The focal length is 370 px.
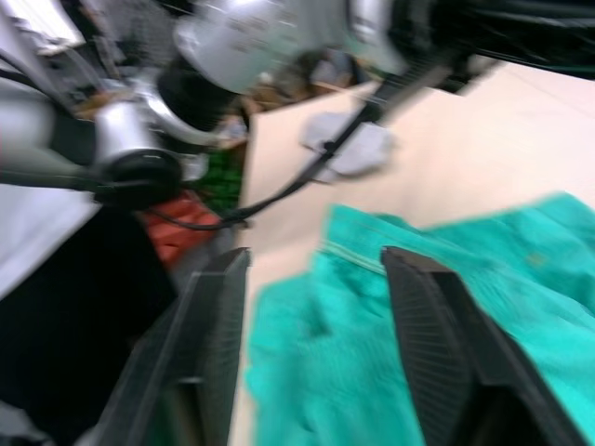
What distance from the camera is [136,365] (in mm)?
62

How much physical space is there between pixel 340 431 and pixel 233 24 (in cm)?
22.6

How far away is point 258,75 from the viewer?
0.233 m

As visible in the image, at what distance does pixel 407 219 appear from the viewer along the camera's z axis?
1.045ft

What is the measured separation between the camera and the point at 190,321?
65 millimetres

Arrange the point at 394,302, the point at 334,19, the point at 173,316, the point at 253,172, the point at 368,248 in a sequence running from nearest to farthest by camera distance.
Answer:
1. the point at 173,316
2. the point at 394,302
3. the point at 334,19
4. the point at 368,248
5. the point at 253,172

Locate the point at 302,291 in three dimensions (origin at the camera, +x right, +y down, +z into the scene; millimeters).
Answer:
(4, 53, 269)

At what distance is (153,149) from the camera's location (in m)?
0.260

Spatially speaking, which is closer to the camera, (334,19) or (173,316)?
(173,316)

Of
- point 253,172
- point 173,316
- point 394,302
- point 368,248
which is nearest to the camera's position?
point 173,316

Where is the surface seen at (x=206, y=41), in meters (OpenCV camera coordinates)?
(-0.053, -0.105, 0.212)

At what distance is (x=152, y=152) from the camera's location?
260 mm

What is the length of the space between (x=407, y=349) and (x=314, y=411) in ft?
0.453

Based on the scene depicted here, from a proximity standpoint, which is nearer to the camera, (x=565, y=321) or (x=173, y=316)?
(x=173, y=316)

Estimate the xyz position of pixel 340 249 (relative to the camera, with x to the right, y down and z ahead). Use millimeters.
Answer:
(32, 22, 270)

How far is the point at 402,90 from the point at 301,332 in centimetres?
16.1

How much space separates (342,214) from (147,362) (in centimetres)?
23.6

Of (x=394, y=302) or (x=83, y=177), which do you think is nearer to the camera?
(x=394, y=302)

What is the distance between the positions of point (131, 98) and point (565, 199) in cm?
32.9

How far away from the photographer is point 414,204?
33.2 centimetres

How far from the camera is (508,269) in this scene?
0.745ft

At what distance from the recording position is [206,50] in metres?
0.216
